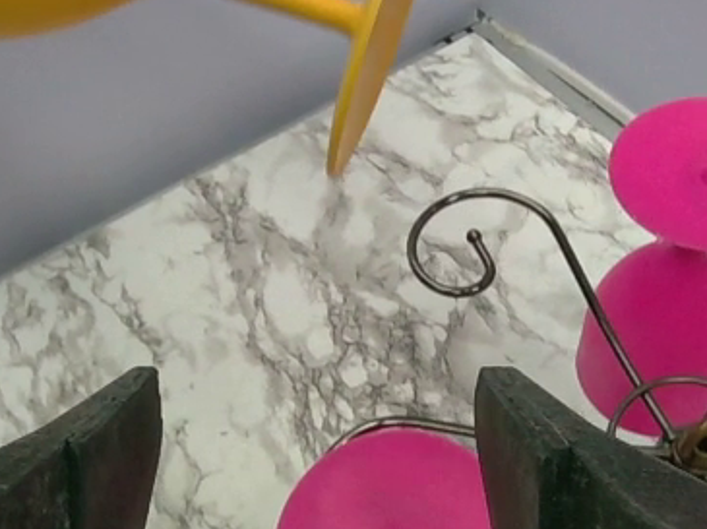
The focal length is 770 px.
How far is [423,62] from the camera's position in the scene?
85.6cm

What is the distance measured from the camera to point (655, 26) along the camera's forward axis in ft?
2.262

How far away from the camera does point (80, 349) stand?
2.254ft

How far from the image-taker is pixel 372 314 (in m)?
0.670

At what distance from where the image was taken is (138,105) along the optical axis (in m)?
0.752

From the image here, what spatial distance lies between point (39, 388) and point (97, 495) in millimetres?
616

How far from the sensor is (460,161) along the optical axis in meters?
0.762

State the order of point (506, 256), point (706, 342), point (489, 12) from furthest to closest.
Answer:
point (489, 12), point (506, 256), point (706, 342)

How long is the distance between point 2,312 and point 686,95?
670mm

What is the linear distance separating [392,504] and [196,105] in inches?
24.85

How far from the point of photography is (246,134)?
0.851m

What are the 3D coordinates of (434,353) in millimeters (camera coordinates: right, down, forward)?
(68, 75, 640)

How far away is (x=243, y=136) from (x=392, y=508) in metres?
0.670

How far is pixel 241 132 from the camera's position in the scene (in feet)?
2.769

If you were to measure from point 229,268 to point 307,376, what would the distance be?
143mm

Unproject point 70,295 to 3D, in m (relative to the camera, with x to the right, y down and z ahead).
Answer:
(-0.270, 0.030, 0.726)

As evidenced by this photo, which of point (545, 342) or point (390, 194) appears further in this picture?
point (390, 194)

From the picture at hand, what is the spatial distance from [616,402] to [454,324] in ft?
0.918

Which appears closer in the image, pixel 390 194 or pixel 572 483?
pixel 572 483

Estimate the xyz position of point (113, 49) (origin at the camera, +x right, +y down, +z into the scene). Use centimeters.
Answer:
(-21.9, -19.6, 70.0)

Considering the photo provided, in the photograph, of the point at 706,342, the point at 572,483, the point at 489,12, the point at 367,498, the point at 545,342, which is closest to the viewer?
the point at 572,483

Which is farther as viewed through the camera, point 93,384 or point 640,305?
point 93,384

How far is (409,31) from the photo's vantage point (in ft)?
2.901
